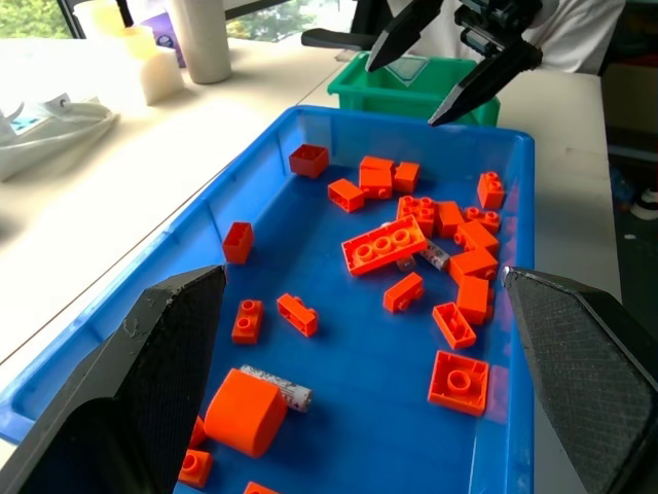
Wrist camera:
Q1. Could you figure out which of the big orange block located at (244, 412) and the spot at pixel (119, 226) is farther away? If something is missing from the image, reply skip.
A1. the spot at pixel (119, 226)

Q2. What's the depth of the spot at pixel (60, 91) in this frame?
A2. 48.6 centimeters

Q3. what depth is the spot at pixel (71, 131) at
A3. 48.8 centimeters

